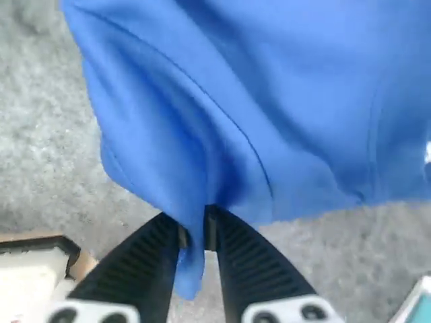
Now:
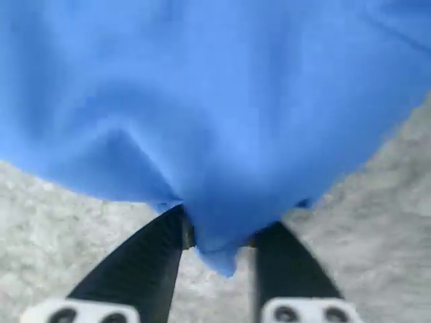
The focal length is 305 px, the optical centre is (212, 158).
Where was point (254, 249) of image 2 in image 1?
on the gripper
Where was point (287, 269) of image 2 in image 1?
on the gripper
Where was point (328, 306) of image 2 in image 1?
on the gripper
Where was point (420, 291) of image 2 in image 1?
out of view
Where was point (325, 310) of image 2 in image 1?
on the gripper
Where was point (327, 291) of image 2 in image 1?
on the gripper
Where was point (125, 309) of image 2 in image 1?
on the gripper
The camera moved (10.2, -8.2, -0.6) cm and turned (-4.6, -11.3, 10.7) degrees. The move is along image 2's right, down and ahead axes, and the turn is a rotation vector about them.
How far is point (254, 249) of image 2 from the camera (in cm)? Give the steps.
Same point in image 1: it moves with the camera, so can't triangulate
Depth ≈ 10.3 cm
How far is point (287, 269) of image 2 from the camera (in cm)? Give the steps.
Same point in image 1: it moves with the camera, so can't triangulate
Depth ≈ 9.1 cm
